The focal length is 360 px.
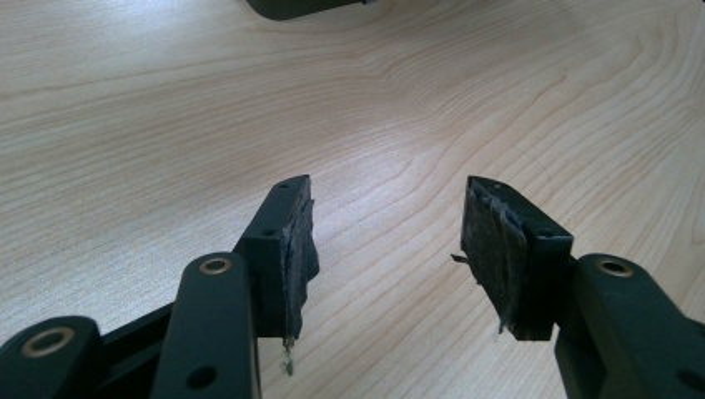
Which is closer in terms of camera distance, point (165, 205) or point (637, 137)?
point (165, 205)

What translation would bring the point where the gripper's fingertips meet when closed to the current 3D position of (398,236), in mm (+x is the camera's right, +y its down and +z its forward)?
(9, 14, 40)

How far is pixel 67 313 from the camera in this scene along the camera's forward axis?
105 mm

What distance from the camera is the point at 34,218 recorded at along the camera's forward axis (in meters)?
0.112

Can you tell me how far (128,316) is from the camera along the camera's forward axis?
109mm

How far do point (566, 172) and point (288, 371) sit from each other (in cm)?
18.3

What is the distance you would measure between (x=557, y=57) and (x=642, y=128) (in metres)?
0.078

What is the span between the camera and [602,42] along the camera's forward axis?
11.37 inches

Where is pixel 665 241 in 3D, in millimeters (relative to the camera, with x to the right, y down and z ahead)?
(182, 25, 208)

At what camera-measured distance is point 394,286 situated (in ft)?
0.465

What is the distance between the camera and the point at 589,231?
19.1 centimetres

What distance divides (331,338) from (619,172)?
209 millimetres

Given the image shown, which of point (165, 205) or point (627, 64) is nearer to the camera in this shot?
point (165, 205)

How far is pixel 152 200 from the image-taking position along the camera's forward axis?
0.412 ft

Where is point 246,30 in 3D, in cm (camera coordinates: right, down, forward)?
(-5.1, -8.1, 17.2)

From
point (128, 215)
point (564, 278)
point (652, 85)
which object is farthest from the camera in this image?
point (652, 85)

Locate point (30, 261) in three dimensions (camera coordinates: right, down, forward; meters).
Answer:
(-0.096, 0.019, 0.107)

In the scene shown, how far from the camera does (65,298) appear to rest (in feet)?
0.348

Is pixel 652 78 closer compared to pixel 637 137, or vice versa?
pixel 637 137

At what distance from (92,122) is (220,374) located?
0.124 metres

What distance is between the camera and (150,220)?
12.3 centimetres

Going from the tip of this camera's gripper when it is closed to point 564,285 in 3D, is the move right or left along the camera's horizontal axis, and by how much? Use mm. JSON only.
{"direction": "right", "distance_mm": 33}

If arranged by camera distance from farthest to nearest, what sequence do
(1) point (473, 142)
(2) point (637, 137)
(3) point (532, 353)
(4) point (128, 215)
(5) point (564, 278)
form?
(2) point (637, 137)
(1) point (473, 142)
(3) point (532, 353)
(4) point (128, 215)
(5) point (564, 278)

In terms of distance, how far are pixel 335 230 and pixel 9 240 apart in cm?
10.2

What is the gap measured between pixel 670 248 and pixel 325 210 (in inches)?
8.12

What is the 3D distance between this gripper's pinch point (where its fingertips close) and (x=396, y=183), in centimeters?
5.3

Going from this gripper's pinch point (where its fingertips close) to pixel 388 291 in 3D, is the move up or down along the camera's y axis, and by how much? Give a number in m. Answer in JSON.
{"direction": "down", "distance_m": 0.034}
